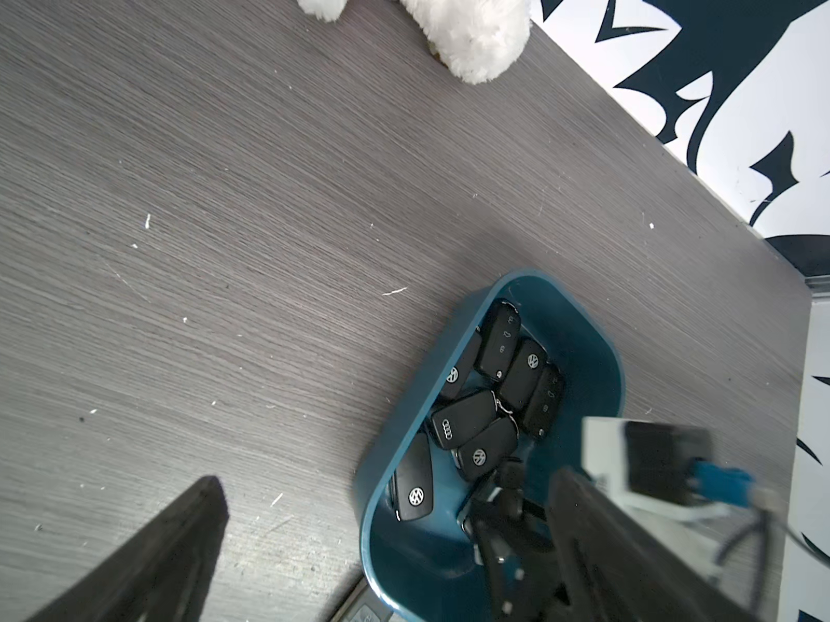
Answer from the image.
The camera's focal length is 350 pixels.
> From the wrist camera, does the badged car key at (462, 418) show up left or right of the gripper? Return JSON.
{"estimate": "right"}
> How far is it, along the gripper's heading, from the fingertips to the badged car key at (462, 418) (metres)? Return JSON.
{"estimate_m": 0.156}
